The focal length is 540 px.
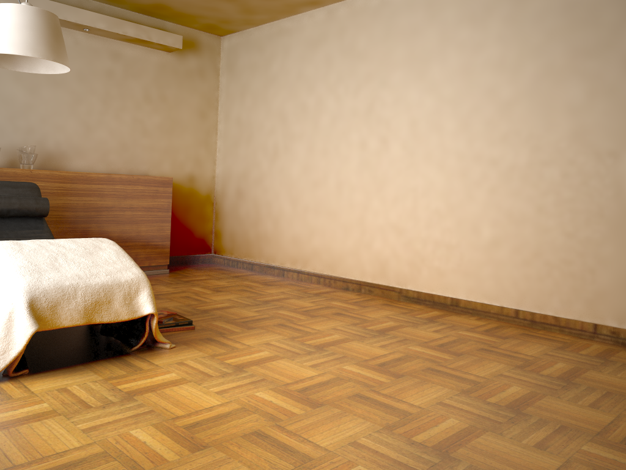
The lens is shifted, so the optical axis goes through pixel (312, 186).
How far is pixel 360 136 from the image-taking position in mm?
4486

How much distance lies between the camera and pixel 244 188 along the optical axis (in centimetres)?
555

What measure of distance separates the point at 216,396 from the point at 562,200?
2.40 m

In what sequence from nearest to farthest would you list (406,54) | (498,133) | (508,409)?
(508,409), (498,133), (406,54)

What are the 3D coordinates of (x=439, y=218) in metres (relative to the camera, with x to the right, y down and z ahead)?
(0.92, 0.24, 3.94)

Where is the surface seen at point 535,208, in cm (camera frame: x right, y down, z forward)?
(142, 14, 345)

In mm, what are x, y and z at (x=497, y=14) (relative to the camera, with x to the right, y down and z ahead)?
(1257, -1167, 3682)

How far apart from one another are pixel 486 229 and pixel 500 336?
30.8 inches

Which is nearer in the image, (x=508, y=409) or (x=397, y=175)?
(x=508, y=409)

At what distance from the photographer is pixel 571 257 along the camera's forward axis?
329cm

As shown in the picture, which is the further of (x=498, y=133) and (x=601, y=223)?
(x=498, y=133)

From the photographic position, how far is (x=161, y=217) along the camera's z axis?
4.96m

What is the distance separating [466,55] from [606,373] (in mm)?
2238

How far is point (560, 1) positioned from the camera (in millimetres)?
3389

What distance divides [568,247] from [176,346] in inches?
93.1

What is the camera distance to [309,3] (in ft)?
15.7

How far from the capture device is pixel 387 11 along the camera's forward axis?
14.3ft

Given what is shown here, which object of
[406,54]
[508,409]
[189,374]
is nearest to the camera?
[508,409]

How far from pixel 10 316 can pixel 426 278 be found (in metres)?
2.75

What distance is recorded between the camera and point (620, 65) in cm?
313

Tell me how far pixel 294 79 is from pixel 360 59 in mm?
805

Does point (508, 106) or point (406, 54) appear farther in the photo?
point (406, 54)

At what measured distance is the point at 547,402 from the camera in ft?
7.07
